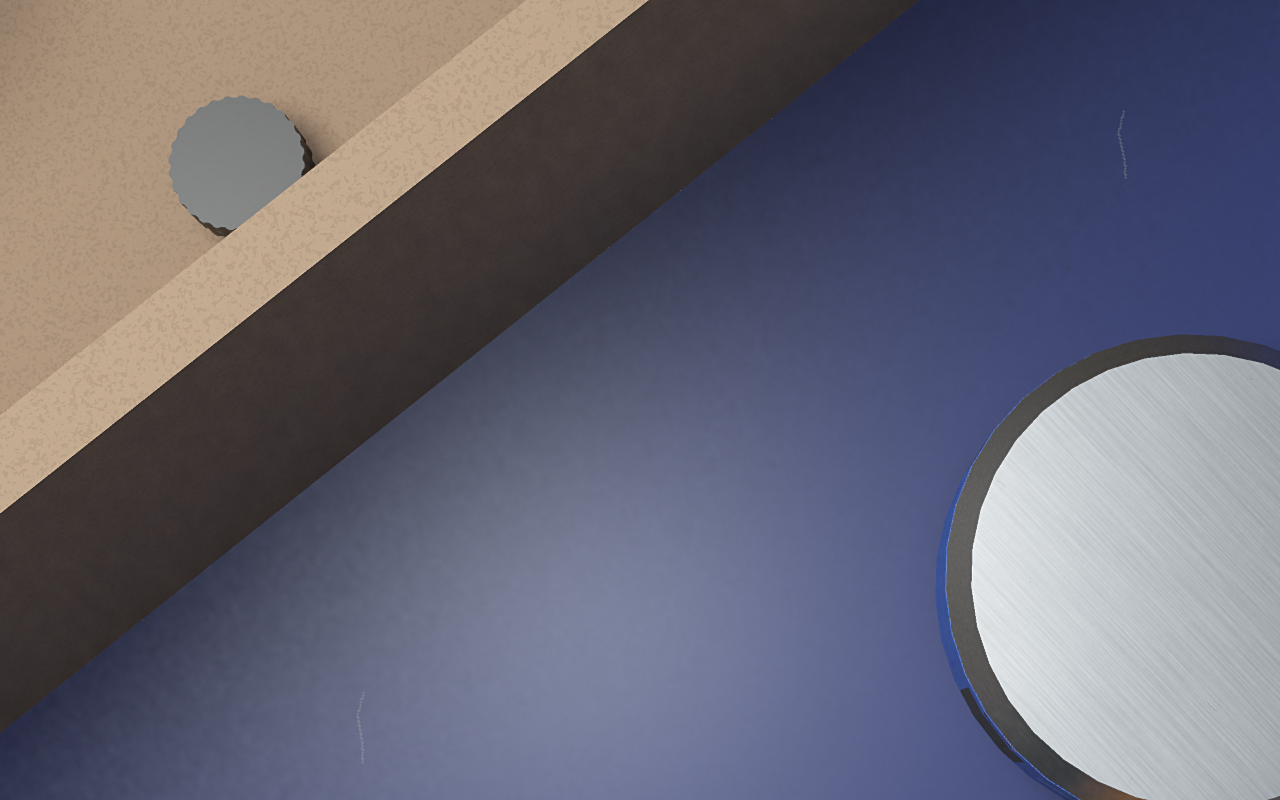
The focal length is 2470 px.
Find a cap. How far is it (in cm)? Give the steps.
Pixel: (235, 161)
Edge pixels: (179, 198), (284, 115)
Span in pixels = sqrt((284 - 179)^2 + (198 - 115)^2) = 134 px
True span ≈ 2.5 cm
Depth = focal length * true span / span in pixels = 2470 * 2.5 / 134 = 46.1 cm
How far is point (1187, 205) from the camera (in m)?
0.462
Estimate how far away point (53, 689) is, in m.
0.459
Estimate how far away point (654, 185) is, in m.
0.449
